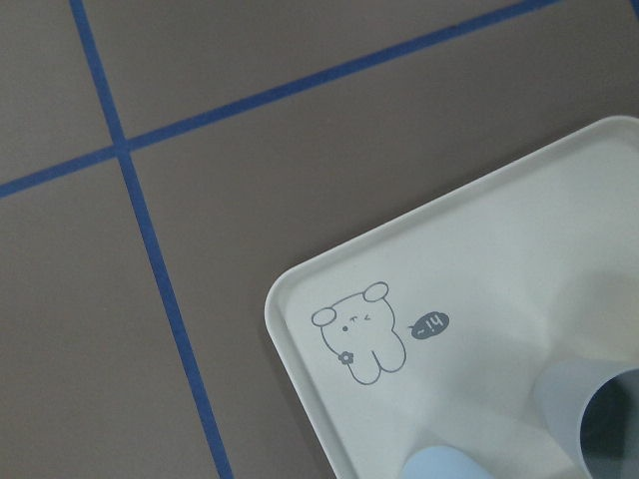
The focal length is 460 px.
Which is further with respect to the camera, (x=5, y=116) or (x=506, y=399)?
(x=5, y=116)

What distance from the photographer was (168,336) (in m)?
0.32

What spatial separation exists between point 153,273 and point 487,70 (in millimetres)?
275

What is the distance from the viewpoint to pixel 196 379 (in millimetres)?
322

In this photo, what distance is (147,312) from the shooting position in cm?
32.5

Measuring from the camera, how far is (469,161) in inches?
12.74

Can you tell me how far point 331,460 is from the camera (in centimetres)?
31.3

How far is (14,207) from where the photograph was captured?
0.33 metres

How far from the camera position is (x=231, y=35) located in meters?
0.33

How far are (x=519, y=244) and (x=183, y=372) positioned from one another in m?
0.25

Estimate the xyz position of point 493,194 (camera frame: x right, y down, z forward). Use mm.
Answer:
(120, -33, 321)

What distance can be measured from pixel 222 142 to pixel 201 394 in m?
0.18

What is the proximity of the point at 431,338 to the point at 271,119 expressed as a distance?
0.621 ft

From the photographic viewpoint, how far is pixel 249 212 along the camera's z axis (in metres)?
0.33

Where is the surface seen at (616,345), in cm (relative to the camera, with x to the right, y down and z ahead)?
(20.2, 7.1, 31.5)

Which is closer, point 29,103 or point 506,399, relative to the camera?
point 506,399

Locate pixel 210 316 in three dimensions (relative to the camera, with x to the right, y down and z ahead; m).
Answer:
(-0.076, 0.052, 0.324)

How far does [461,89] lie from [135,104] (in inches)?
9.12

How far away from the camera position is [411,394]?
314 millimetres

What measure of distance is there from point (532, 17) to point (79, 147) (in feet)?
1.10
